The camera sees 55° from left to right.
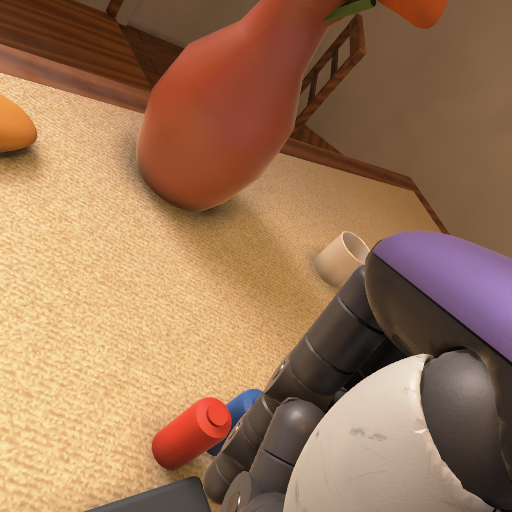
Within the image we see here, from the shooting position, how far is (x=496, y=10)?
191.9 cm

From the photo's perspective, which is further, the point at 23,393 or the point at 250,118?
the point at 250,118

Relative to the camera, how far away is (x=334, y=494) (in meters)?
0.125

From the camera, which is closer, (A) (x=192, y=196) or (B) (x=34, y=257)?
(B) (x=34, y=257)

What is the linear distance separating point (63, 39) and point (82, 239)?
1051mm

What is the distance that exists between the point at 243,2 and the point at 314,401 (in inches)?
120.50

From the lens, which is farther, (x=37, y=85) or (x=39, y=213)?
(x=37, y=85)

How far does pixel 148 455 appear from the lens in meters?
0.494

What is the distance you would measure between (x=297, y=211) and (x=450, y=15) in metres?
1.585

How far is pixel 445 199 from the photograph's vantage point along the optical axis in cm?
202.9

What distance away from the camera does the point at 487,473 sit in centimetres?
11.0

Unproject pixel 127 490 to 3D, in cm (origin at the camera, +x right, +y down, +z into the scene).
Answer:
(-12.1, 22.2, 46.1)

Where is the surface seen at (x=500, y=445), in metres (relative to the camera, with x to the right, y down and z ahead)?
(0.054, 0.042, 0.109)

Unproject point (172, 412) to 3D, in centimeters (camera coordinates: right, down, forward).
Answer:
(-9.2, 17.3, 54.0)

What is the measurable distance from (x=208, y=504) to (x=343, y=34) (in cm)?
182.9

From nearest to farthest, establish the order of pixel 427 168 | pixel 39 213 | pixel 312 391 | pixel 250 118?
pixel 312 391
pixel 39 213
pixel 250 118
pixel 427 168

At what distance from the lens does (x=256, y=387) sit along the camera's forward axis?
2.094ft

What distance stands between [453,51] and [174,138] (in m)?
1.802

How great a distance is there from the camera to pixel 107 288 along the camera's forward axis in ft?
1.930

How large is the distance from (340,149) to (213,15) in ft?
3.895

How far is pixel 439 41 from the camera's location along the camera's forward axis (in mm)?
2083

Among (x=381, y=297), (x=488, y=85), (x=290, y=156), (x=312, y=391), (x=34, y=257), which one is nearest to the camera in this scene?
(x=381, y=297)

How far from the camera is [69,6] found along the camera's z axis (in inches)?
60.42
